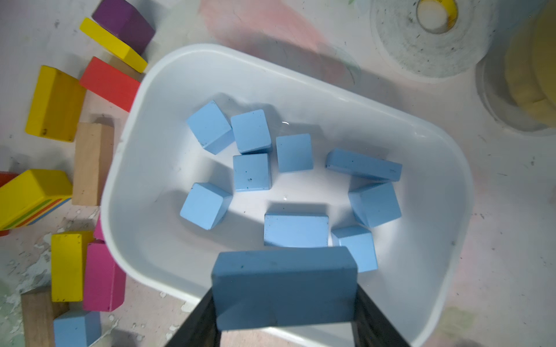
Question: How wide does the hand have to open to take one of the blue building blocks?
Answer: approximately 0.031 meters

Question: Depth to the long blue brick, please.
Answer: approximately 0.077 meters

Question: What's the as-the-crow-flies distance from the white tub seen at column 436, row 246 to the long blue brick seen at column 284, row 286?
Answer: approximately 0.136 meters

